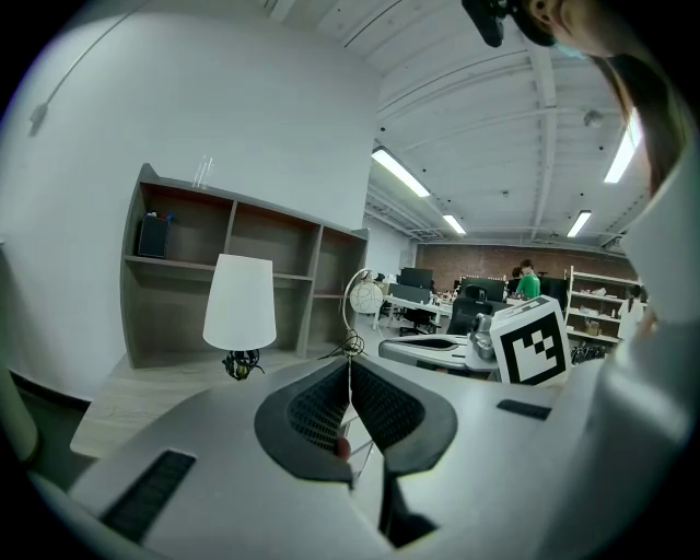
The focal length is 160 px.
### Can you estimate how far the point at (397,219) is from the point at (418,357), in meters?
Approximately 4.684 meters.

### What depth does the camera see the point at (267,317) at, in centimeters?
Approximately 30.8 centimeters.

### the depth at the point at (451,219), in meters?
Approximately 3.230 meters.

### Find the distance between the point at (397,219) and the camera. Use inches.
Approximately 169.9 inches.

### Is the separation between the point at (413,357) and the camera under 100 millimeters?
No.

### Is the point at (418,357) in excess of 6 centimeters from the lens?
Yes.

